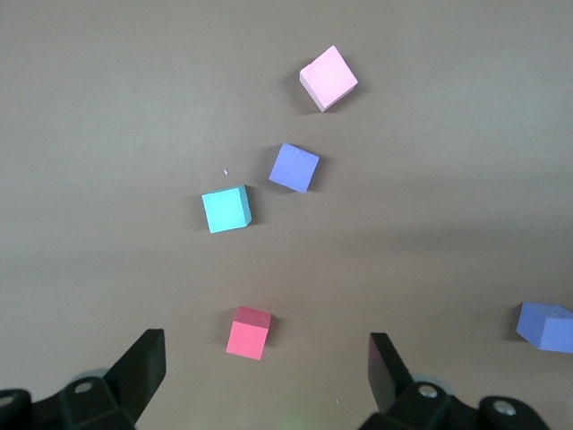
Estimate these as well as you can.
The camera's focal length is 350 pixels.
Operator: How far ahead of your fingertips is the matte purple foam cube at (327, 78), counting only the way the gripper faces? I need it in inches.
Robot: Approx. 14.0 in.
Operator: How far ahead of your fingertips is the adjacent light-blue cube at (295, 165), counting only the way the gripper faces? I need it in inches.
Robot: Approx. 14.6 in.
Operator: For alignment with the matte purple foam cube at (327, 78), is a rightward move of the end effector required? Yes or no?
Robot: Yes
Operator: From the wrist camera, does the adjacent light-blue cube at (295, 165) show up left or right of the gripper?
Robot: Pretty sure it's right.
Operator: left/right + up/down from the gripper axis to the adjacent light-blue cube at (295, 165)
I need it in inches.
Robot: It's 0.8 in right and 4.4 in up in the gripper's frame.
